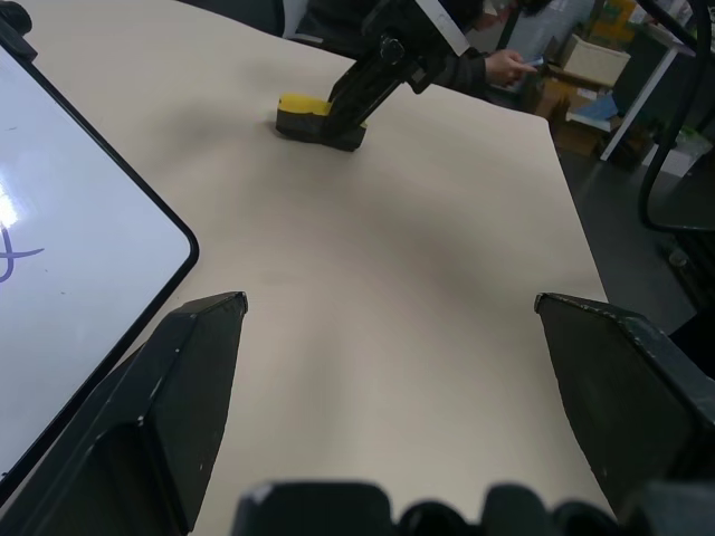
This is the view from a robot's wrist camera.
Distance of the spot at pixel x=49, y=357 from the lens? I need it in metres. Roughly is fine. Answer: Estimated at 0.15 metres.
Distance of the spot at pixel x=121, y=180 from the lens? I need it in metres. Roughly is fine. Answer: Estimated at 0.20 metres.
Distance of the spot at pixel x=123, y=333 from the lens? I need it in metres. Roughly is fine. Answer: Estimated at 0.17 metres.
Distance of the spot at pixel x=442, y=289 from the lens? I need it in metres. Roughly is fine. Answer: Estimated at 0.26 metres.
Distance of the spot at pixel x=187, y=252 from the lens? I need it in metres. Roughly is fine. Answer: Estimated at 0.21 metres.
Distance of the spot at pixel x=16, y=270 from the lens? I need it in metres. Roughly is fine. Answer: Estimated at 0.15 metres.
